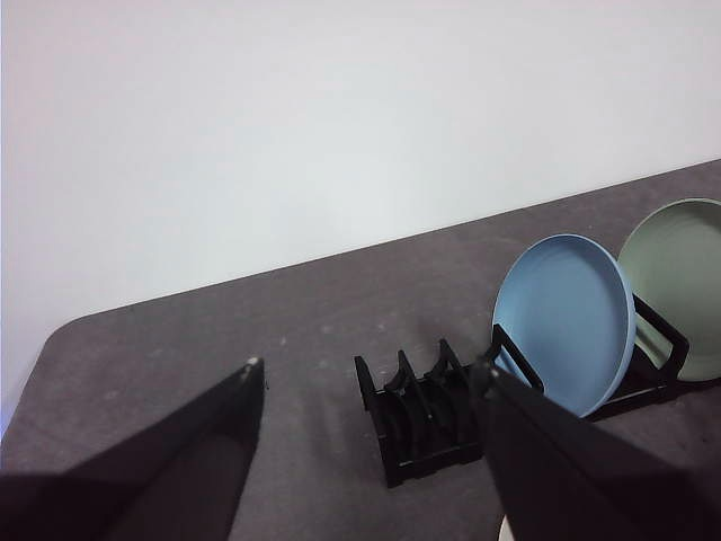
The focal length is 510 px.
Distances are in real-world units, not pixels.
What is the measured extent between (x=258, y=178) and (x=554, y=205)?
531 millimetres

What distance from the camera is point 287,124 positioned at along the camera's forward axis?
0.798m

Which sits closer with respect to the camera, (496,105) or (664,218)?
(664,218)

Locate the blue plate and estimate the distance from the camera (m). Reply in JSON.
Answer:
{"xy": [562, 322], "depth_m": 0.563}

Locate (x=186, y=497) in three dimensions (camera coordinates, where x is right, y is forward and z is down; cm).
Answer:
(-3.1, 8.6, 3.8)

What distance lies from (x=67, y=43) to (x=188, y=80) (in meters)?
0.157

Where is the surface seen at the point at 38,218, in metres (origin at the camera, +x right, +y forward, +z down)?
(-0.500, 0.778, -0.081)

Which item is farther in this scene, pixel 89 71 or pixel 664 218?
pixel 89 71

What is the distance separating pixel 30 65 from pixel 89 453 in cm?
51.4

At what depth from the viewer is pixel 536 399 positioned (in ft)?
0.342

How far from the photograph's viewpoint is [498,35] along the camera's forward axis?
799 mm

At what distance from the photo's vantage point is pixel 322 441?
58.8 cm

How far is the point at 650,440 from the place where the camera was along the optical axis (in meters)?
0.532

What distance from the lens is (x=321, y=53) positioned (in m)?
0.758

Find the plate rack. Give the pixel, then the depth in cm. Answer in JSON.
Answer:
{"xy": [424, 413], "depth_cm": 57.5}

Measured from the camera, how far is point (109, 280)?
2.797 feet

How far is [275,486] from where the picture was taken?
0.548 m

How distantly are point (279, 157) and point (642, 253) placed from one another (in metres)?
0.538

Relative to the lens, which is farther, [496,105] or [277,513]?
[496,105]
